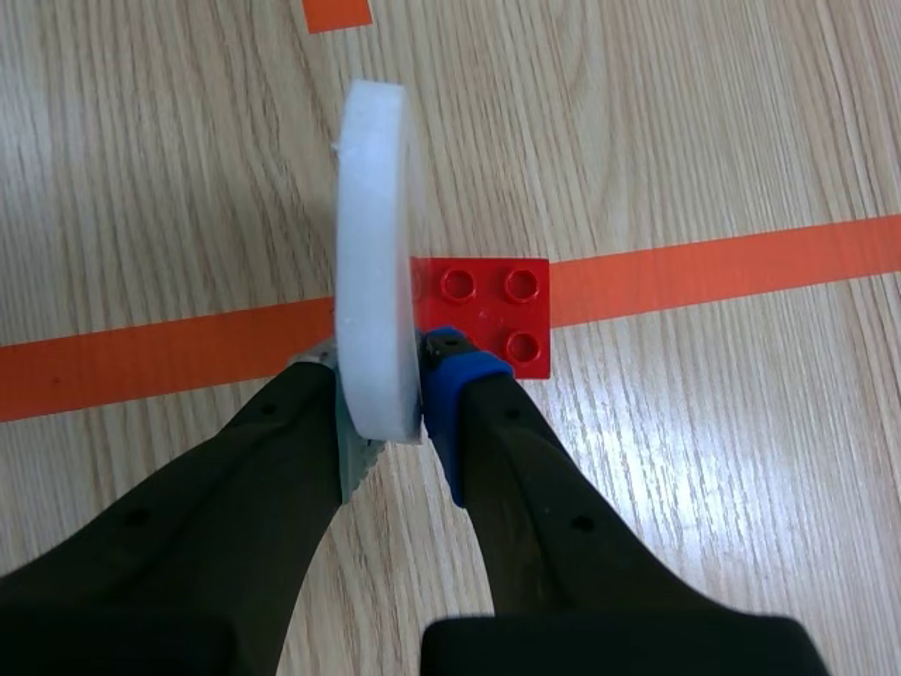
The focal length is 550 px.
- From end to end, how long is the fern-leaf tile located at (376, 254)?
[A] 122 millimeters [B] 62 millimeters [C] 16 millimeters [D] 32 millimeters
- B
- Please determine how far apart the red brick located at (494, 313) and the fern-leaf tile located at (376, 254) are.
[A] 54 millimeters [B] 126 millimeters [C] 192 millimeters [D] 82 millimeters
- D
